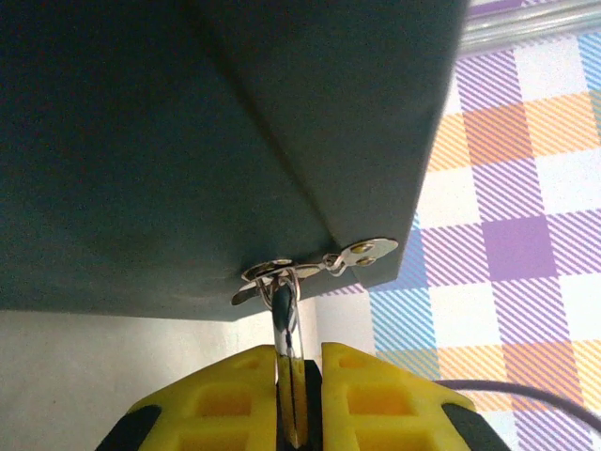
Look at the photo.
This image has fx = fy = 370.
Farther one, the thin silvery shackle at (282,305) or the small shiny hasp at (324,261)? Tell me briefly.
The small shiny hasp is farther.
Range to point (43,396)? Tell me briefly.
9.7 cm or so.
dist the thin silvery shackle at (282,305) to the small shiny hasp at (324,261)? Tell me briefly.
Straight line: 2.8 cm.
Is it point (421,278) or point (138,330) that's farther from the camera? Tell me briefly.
Point (421,278) lies farther out.
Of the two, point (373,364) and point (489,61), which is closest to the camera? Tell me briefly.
Looks like point (373,364).
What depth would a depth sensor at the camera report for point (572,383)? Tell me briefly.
Its depth is about 49.4 cm.
